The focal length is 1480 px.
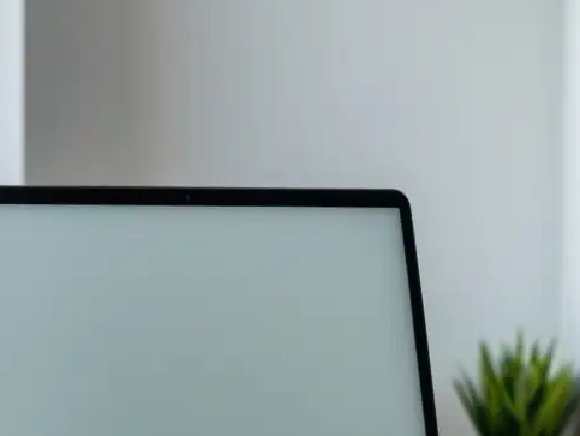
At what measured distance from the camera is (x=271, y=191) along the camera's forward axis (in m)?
1.22

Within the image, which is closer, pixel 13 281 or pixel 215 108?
pixel 13 281

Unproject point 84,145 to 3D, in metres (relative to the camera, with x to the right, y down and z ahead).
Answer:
(-0.28, -0.10, 2.08)

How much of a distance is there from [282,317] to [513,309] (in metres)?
0.93

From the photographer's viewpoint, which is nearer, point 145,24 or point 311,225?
point 311,225

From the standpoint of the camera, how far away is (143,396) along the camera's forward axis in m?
1.14

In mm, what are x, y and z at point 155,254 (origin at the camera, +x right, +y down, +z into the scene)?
(-107, 29, 1185)

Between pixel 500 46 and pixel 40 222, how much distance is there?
42.5 inches

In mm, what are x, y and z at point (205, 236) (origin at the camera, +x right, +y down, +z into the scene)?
(-68, 15, 1202)

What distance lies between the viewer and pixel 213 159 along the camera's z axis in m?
2.08

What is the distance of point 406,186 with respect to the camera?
82.2 inches

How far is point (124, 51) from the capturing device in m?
2.09

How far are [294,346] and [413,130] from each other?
939mm

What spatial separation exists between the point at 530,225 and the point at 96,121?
2.04 feet

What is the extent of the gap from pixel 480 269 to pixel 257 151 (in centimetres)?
35

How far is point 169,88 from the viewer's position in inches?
82.2

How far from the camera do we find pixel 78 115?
2.08 meters

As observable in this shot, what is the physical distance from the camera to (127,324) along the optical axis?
1157mm

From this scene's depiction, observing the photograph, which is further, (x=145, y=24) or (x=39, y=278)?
(x=145, y=24)

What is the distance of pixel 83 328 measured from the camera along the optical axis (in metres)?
1.14

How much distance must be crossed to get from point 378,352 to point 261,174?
0.90 meters
